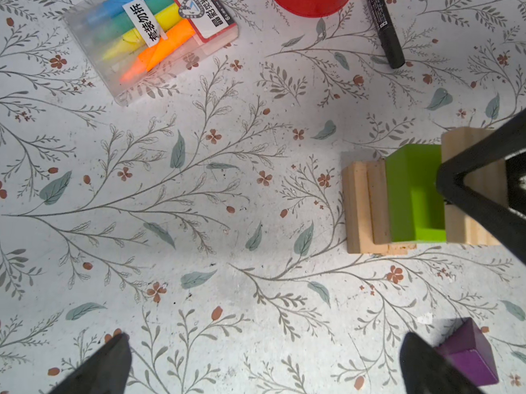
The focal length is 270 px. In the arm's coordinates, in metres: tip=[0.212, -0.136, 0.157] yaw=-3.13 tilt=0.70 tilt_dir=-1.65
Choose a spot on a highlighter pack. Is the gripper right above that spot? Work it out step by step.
Highlighter pack: pixel (149, 28)
Going straight down, the gripper lands at: (250, 298)
Error right in the picture: about -0.098 m
Error up in the picture: about 0.234 m
Picture right, in the arm's axes = (cos(yaw), sin(yaw)) = (cos(-3.13), sin(-3.13)) = (-1.000, -0.012)
Picture up, in the arm's axes = (-sin(yaw), cos(yaw)) = (0.012, -1.000)
Move = error right * picture right + error up * picture up = -0.098 * (-1.000, -0.012) + 0.234 * (0.012, -1.000) = (0.101, -0.233) m
New position = tip + move = (0.212, -0.136) + (0.101, -0.233) = (0.313, -0.369) m
Length of the move = sqrt(0.101^2 + (-0.233)^2) = 0.254 m
Lined up (within 0.02 m)? 0.254 >= 0.02, so no
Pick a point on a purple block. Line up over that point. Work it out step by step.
Purple block: pixel (465, 349)
Going straight down, the gripper lands at: (250, 298)
Error right in the picture: about 0.175 m
Error up in the picture: about -0.037 m
Picture right, in the arm's axes = (cos(yaw), sin(yaw)) = (cos(-3.13), sin(-3.13)) = (-1.000, -0.012)
Picture up, in the arm's axes = (-sin(yaw), cos(yaw)) = (0.012, -1.000)
Move = error right * picture right + error up * picture up = 0.175 * (-1.000, -0.012) + (-0.037) * (0.012, -1.000) = (-0.175, 0.035) m
New position = tip + move = (0.212, -0.136) + (-0.175, 0.035) = (0.037, -0.101) m
Length of the move = sqrt((-0.175)^2 + 0.035^2) = 0.178 m
Lined up to begin with (within 0.02 m)? 0.178 >= 0.02, so no
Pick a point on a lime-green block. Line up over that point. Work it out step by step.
Lime-green block: pixel (416, 206)
Going straight down, the gripper lands at: (250, 298)
Error right in the picture: about 0.103 m
Error up in the picture: about 0.061 m
Picture right, in the arm's axes = (cos(yaw), sin(yaw)) = (cos(-3.13), sin(-3.13)) = (-1.000, -0.012)
Picture up, in the arm's axes = (-sin(yaw), cos(yaw)) = (0.012, -1.000)
Move = error right * picture right + error up * picture up = 0.103 * (-1.000, -0.012) + 0.061 * (0.012, -1.000) = (-0.102, -0.062) m
New position = tip + move = (0.212, -0.136) + (-0.102, -0.062) = (0.110, -0.198) m
Length of the move = sqrt((-0.102)^2 + (-0.062)^2) = 0.119 m
Lined up to begin with (within 0.02 m)? 0.119 >= 0.02, so no
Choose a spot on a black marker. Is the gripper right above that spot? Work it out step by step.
Black marker: pixel (379, 11)
Going straight down, the gripper lands at: (250, 298)
Error right in the picture: about 0.135 m
Error up in the picture: about 0.273 m
Picture right, in the arm's axes = (cos(yaw), sin(yaw)) = (cos(-3.13), sin(-3.13)) = (-1.000, -0.012)
Picture up, in the arm's axes = (-sin(yaw), cos(yaw)) = (0.012, -1.000)
Move = error right * picture right + error up * picture up = 0.135 * (-1.000, -0.012) + 0.273 * (0.012, -1.000) = (-0.132, -0.275) m
New position = tip + move = (0.212, -0.136) + (-0.132, -0.275) = (0.080, -0.411) m
Length of the move = sqrt((-0.132)^2 + (-0.275)^2) = 0.305 m
Lined up (within 0.02 m)? 0.305 >= 0.02, so no
